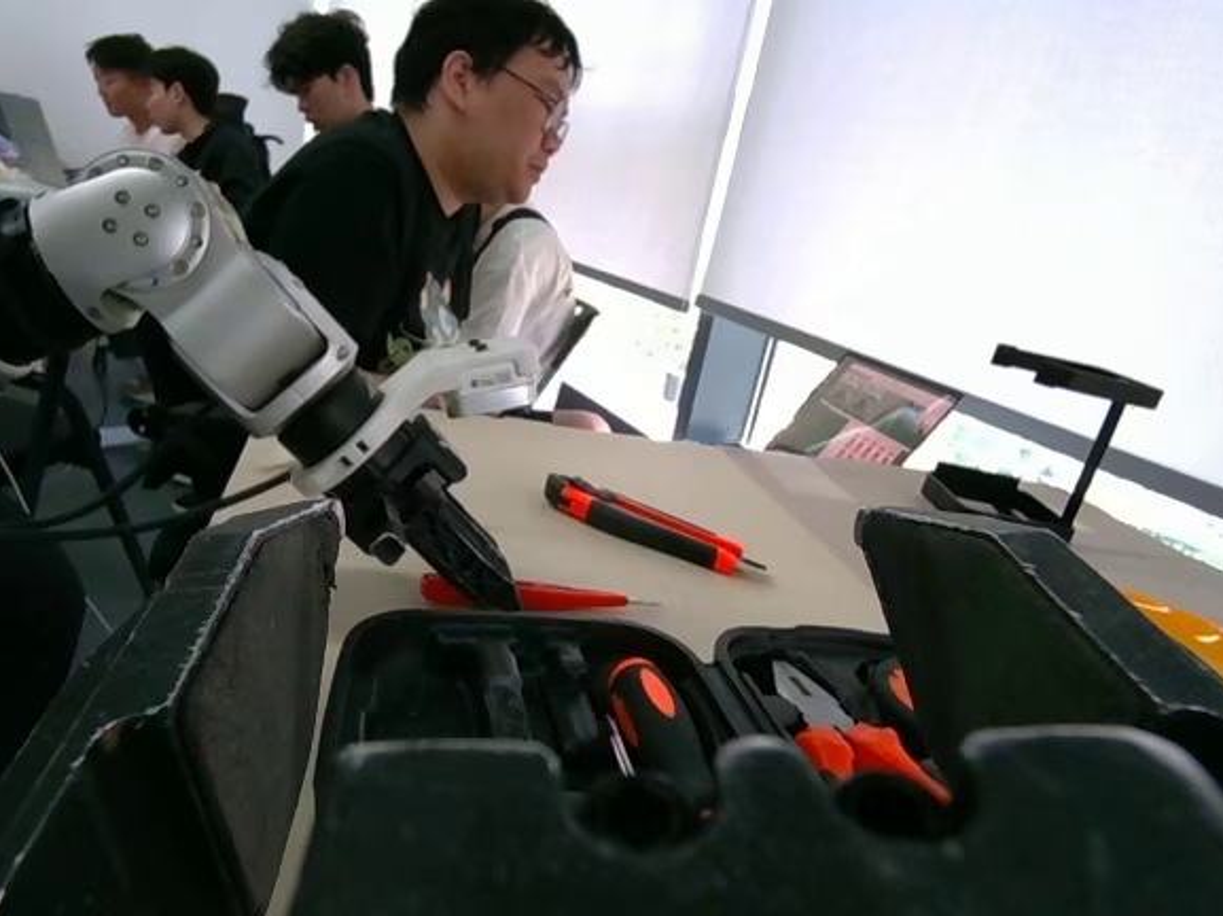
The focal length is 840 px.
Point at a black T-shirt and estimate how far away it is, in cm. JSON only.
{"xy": [352, 217], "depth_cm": 91.9}
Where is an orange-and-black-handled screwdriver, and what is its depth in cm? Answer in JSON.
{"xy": [649, 711], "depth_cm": 30.8}
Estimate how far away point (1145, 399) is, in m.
0.605
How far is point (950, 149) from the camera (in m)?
1.163
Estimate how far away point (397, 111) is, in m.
0.964
